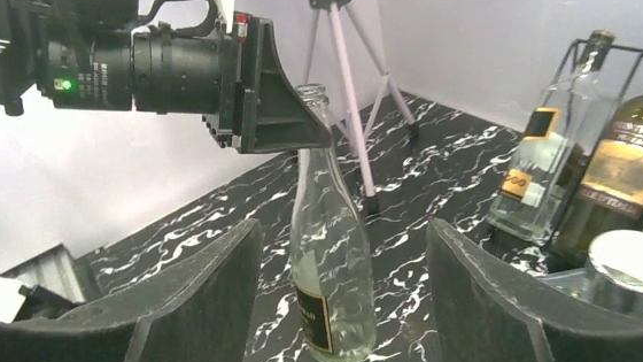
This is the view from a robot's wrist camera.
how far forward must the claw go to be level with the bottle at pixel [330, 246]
Roughly 0.144 metres.
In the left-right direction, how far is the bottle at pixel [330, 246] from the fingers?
0.015 metres left.
